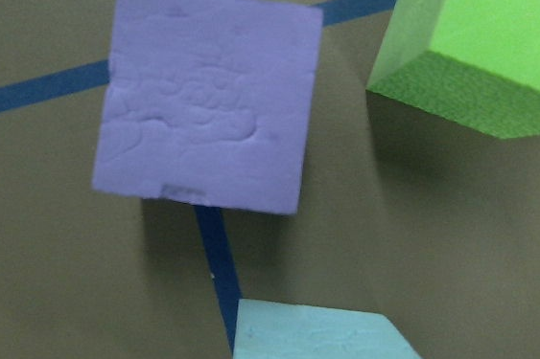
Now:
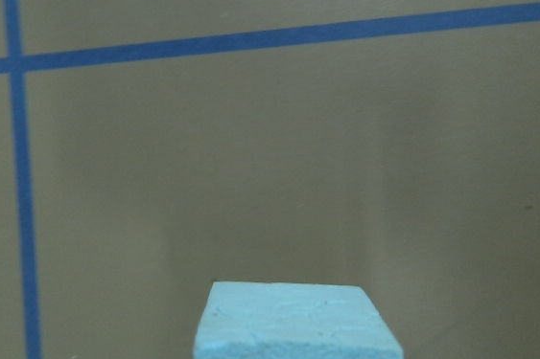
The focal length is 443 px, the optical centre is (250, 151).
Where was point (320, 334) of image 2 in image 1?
moved
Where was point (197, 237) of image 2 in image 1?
out of view
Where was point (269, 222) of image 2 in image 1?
out of view
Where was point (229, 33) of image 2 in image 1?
out of view
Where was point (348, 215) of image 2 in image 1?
out of view
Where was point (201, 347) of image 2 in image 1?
moved
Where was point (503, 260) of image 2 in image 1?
out of view
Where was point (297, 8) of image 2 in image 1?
out of view
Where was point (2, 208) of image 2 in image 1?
out of view
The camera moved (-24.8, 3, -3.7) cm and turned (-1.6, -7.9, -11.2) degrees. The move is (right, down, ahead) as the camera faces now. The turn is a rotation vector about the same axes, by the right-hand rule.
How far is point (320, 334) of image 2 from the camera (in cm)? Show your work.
Same point in image 1: it moved, so can't triangulate
Depth by eye ≈ 12.4 cm
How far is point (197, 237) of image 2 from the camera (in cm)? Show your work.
Same point in image 1: out of view, so can't triangulate
Depth by eye ≈ 25.4 cm
